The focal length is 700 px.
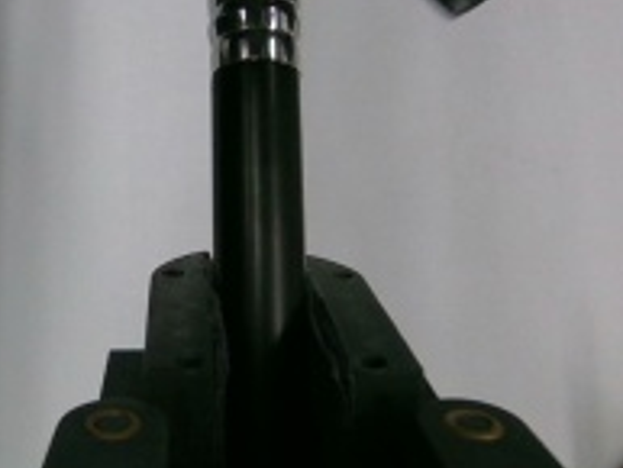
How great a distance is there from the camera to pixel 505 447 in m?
0.065

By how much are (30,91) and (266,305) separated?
0.400 ft

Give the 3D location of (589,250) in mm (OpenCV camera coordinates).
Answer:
(104, 7, 289)

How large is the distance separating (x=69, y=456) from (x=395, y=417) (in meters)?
0.031

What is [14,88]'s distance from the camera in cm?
17.0

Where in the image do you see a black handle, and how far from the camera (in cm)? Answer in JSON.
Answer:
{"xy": [259, 188], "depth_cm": 8.1}

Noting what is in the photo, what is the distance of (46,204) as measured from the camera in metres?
0.170

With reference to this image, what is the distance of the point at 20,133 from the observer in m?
0.169

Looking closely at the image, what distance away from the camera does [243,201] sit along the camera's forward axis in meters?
0.081

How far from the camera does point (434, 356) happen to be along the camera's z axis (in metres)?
0.236

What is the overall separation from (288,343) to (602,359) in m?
0.234

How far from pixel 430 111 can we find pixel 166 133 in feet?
0.329

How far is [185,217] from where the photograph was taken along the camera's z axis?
7.56 inches

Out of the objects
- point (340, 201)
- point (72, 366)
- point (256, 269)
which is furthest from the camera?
point (340, 201)

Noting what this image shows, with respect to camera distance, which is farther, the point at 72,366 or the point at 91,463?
the point at 72,366

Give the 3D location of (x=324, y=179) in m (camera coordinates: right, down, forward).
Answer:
(0.003, -0.017, 0.221)

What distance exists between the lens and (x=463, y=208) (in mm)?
254

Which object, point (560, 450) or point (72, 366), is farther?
point (560, 450)
